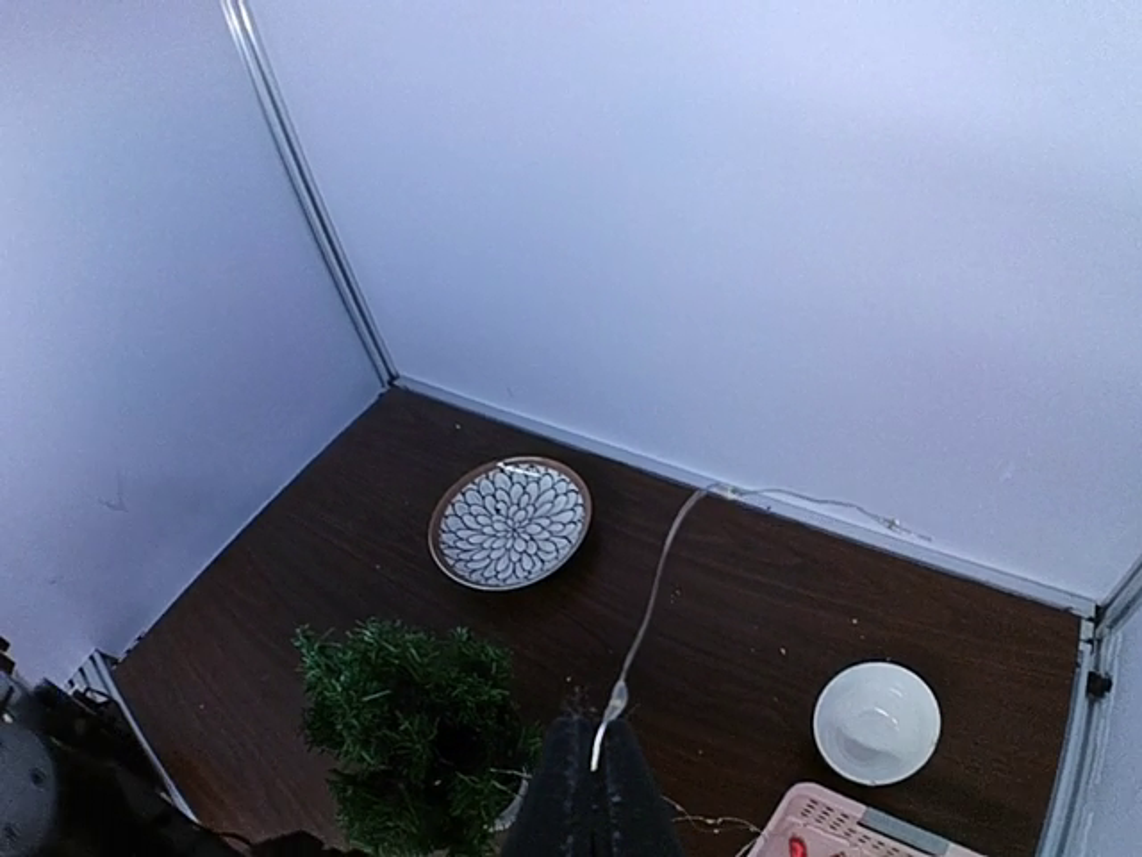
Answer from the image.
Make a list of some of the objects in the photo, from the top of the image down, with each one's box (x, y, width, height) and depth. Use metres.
- patterned plate: [428, 457, 163, 134], 0.758 m
- green artificial plant: [294, 620, 245, 237], 0.340 m
- white bowl: [814, 662, 126, 124], 0.473 m

